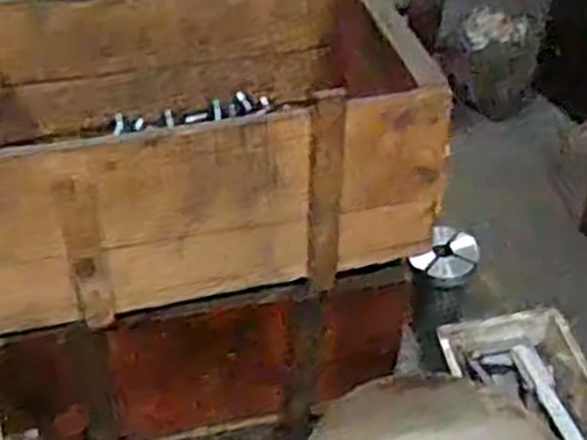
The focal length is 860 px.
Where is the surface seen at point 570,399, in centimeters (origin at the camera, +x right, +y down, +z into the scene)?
(26.3, 17.1, 81.5)

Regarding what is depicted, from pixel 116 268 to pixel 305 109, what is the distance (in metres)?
0.181

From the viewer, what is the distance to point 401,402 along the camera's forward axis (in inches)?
24.56

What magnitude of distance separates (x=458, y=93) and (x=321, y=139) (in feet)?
7.570

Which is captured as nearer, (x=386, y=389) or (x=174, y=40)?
(x=386, y=389)

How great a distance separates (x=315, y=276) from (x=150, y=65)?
26.9 centimetres

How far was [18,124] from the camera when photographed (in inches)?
30.20

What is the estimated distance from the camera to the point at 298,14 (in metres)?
0.783

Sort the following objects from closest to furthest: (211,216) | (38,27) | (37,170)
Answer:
(37,170), (211,216), (38,27)

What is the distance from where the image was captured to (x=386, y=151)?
63.4 centimetres

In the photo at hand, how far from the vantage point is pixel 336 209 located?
64.2 centimetres

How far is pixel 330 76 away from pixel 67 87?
23.9cm

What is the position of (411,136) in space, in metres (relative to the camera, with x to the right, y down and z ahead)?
(0.087, -0.062, 0.631)

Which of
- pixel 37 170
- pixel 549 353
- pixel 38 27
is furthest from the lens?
pixel 549 353

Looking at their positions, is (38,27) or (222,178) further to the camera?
(38,27)

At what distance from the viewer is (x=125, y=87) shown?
794 mm

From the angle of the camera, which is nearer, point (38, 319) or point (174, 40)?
point (38, 319)

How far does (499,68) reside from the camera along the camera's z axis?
2.753 m

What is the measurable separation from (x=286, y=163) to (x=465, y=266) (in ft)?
1.007

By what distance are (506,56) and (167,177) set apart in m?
2.379

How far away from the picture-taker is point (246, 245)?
653 mm

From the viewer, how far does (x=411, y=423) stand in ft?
2.015

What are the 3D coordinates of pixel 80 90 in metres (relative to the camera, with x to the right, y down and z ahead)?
(-0.191, -0.117, 0.781)
